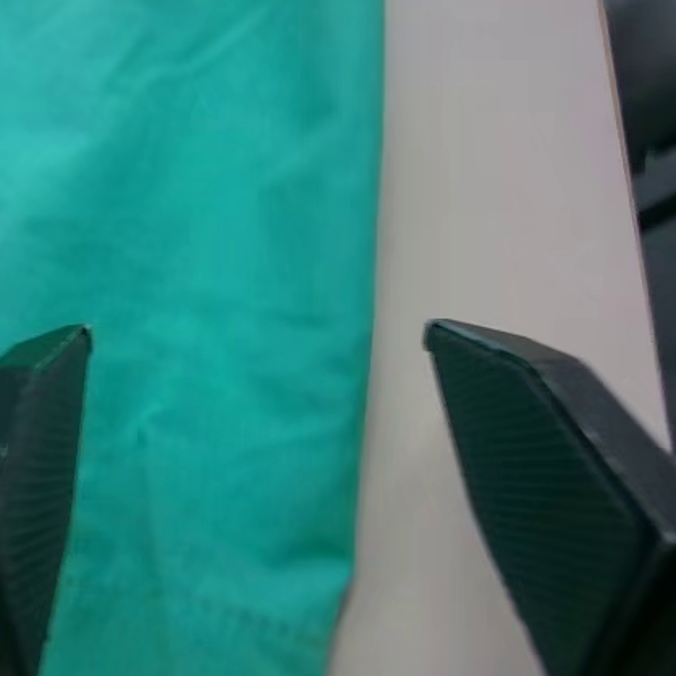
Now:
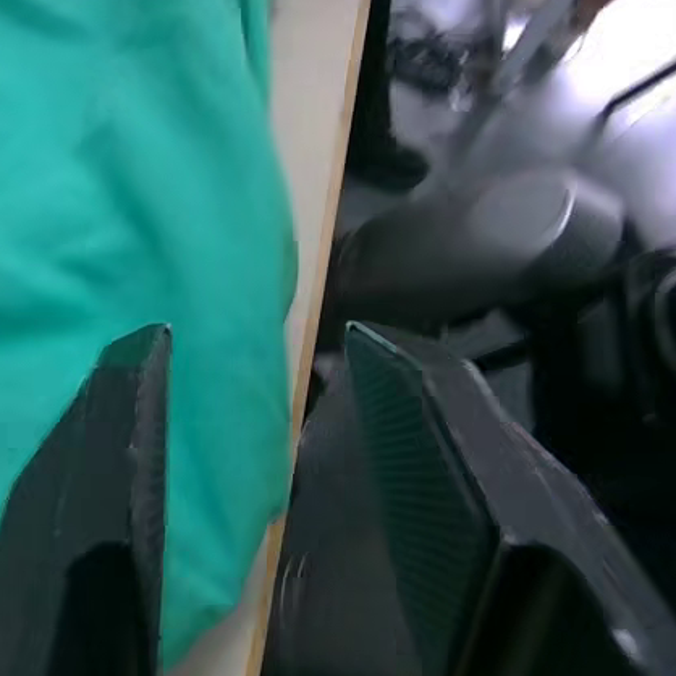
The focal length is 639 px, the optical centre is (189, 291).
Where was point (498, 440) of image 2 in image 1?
on the gripper
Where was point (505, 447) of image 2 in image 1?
on the gripper
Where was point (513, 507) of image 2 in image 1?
on the gripper
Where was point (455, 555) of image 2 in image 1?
on the gripper
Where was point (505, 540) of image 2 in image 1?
on the gripper
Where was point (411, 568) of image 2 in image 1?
on the gripper
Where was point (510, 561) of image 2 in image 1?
on the gripper
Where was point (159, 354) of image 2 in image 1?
on the gripper
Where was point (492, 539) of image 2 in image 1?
on the gripper
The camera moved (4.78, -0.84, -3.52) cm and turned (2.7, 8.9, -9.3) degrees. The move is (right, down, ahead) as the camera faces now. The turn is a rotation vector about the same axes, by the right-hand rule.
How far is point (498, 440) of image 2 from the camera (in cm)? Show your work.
Same point in image 1: it moves with the camera, so can't triangulate
Depth ≈ 6.6 cm
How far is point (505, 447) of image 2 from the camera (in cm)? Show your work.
Same point in image 1: it moves with the camera, so can't triangulate
Depth ≈ 6.6 cm
